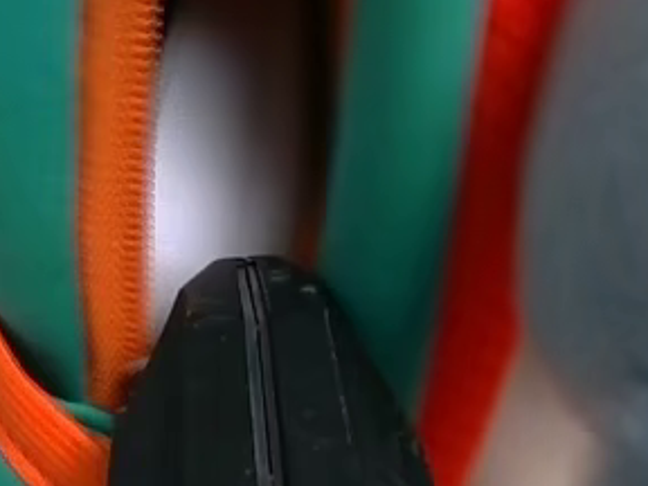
<question>How much farther off is the surface at 34,181 than the surface at 273,478? (Unit: m) Tell me briefly.</question>
<answer>Roughly 0.026 m.</answer>
<question>The surface at 406,208 is how far from the camera? (Unit: m) Tell me briefly.</question>
<answer>It's about 0.108 m away.</answer>
<question>From this vantage point, how far off is the surface at 397,151? (Unit: m) Tell me briefly.</question>
<answer>Its depth is about 0.106 m.</answer>
<question>distance camera the surface at 221,352
(Unit: m) Tell me briefly.</question>
<answer>That's 0.099 m.</answer>
<question>What's the camera's distance to the surface at 525,41? (Unit: m) Tell me briefly.</question>
<answer>Close to 0.103 m.</answer>
